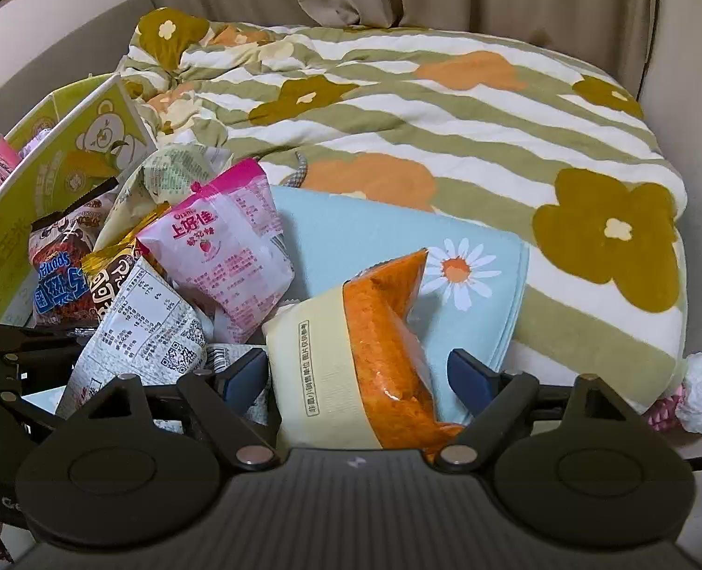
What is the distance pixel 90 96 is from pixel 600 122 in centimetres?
85.3

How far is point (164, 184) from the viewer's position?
201 millimetres

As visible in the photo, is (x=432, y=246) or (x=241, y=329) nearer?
(x=241, y=329)

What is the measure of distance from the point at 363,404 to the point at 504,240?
6.57 inches

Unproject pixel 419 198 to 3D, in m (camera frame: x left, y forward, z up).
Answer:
(-0.101, 0.497, 0.129)

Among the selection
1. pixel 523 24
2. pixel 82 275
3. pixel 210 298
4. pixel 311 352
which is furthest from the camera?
pixel 523 24

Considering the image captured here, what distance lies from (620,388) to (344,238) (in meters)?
0.386

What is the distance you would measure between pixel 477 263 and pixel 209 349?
0.165m

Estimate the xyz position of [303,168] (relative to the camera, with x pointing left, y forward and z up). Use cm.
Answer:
(8.2, 56.7, 19.9)

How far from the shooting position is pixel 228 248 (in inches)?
7.12

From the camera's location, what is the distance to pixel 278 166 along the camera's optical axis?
58.9 centimetres

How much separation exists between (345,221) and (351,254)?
0.033 m

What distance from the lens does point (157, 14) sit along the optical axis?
2.694 ft

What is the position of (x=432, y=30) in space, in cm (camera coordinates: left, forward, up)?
(-25.4, 85.5, 79.9)

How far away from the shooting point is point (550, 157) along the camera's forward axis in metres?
0.499

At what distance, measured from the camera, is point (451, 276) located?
8.30 inches

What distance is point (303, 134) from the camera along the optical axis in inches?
23.76

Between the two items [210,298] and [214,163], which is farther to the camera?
[214,163]

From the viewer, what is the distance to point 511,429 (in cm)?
6.6

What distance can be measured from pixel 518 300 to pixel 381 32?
1.010 metres

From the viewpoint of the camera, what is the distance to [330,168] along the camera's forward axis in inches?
21.89

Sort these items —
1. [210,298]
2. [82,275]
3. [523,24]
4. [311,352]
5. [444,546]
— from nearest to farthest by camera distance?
[444,546]
[311,352]
[210,298]
[82,275]
[523,24]

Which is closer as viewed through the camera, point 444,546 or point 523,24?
point 444,546
